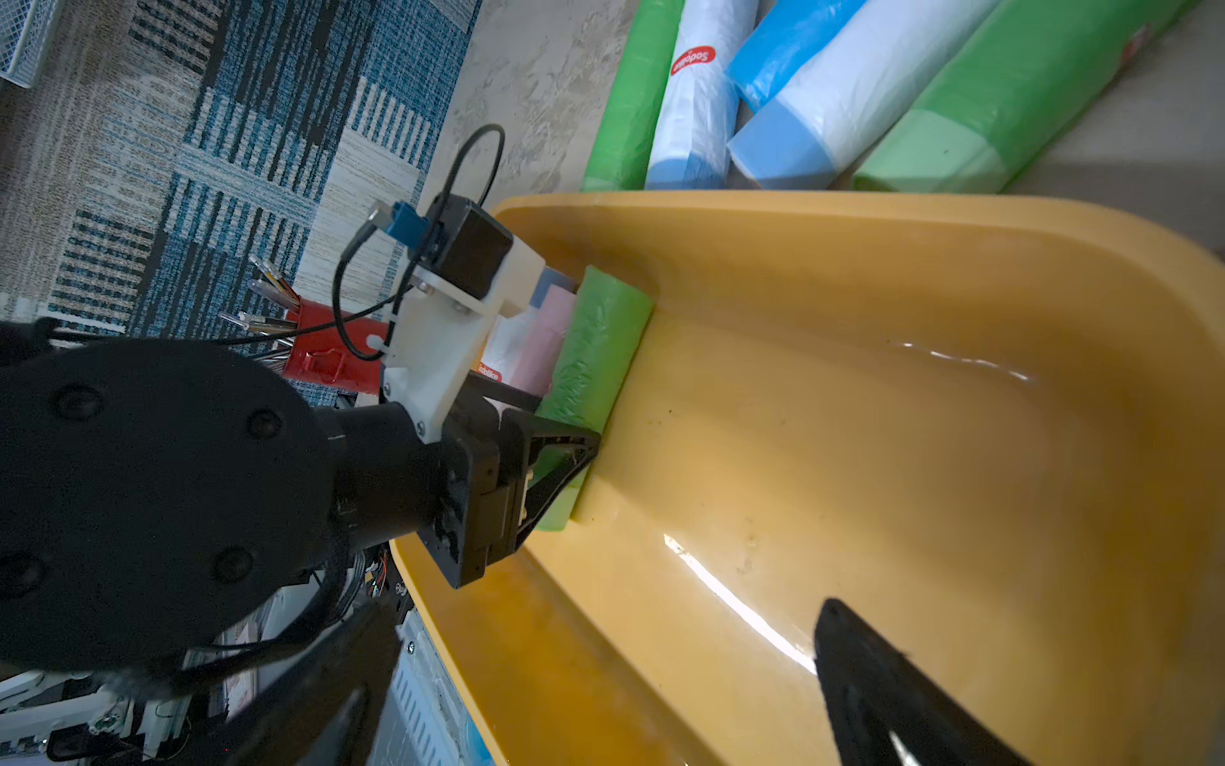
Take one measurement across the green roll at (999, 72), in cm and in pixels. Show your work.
Physical size ~ 4.3 cm
Endpoints: (968, 41), (1059, 132)
Apparent size = sqrt((1059 - 968)**2 + (132 - 41)**2) = 129 px
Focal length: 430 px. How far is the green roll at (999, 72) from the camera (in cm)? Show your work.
Distance from the camera = focal length * physical size / apparent size = 430 * 4.3 / 129 = 14.3 cm
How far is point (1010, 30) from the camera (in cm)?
14.6
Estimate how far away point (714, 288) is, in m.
0.242
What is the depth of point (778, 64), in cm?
20.9
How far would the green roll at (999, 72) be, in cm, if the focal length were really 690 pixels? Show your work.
Distance from the camera = focal length * physical size / apparent size = 690 * 4.3 / 129 = 23.0 cm
